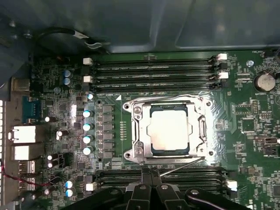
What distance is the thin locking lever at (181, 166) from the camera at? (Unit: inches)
8 in
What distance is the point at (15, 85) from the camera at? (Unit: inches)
7 in
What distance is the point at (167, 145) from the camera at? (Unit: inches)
7 in
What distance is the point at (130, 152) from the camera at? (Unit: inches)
8 in
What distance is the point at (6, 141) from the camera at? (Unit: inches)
7 in
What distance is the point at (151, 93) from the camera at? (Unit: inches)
8 in
